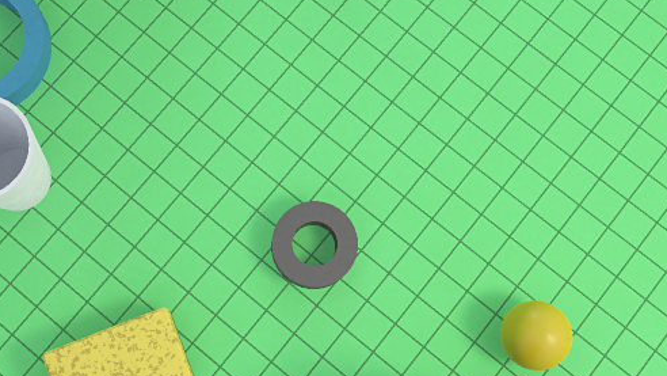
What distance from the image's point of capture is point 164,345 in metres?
0.60

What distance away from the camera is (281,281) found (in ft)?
2.13

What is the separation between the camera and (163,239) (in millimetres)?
647

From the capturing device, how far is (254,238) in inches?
25.72

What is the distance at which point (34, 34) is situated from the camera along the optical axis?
2.113ft
